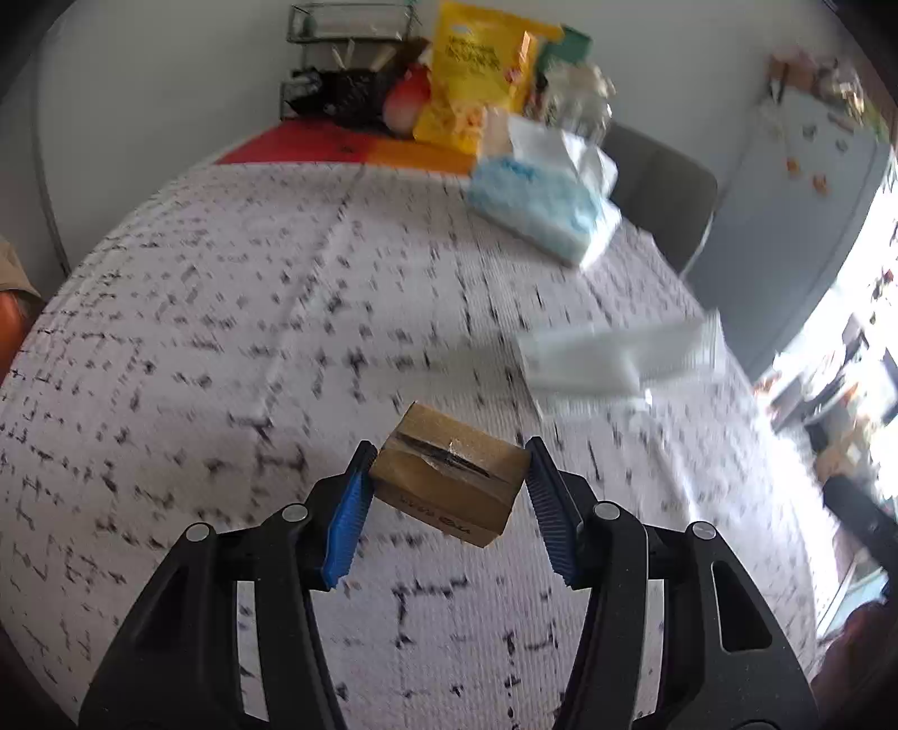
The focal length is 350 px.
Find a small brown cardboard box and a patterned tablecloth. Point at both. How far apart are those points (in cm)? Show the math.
Small brown cardboard box: pixel (449, 482), depth ≈ 10.0 cm
Patterned tablecloth: pixel (224, 336), depth ≈ 16.7 cm
Offset in the image plane ≈ 13.8 cm
Depth offset = 16.7 - 10.0 = 6.7 cm
Straight-line distance = √(offset in the image plane² + depth offset²) = √(13.8² + 6.7²) = 15.3 cm
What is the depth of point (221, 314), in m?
0.177
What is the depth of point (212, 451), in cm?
12.5
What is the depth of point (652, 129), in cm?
72.2
